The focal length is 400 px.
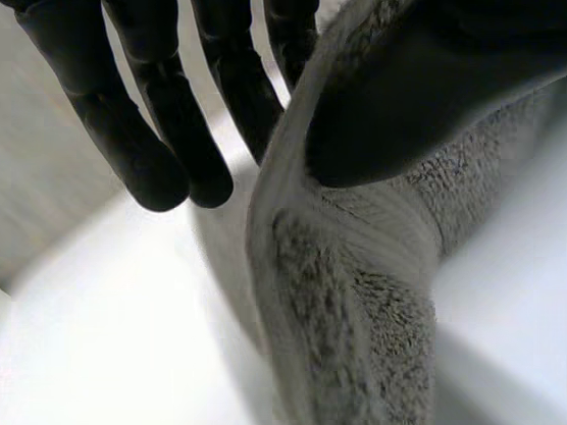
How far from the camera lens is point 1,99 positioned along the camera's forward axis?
54.3cm

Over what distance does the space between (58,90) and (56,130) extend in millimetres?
59

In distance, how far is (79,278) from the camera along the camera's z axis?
1.495 ft

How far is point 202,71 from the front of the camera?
0.65 metres

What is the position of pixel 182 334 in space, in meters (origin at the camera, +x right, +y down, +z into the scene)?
(-0.071, 0.085, 0.277)

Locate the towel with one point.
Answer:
[353, 299]

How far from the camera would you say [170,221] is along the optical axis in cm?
43.2

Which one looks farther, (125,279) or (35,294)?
(35,294)

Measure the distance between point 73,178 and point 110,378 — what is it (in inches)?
16.69

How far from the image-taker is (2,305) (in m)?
0.56

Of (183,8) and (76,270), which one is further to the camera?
(183,8)

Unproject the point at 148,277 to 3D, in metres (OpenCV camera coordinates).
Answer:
(-0.124, 0.060, 0.363)

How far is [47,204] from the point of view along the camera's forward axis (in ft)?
1.99

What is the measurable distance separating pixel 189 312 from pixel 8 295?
45.5 centimetres

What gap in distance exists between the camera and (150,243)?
16.43 inches

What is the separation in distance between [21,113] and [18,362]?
1.173 feet

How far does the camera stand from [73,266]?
500 mm

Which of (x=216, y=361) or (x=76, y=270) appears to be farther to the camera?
(x=76, y=270)
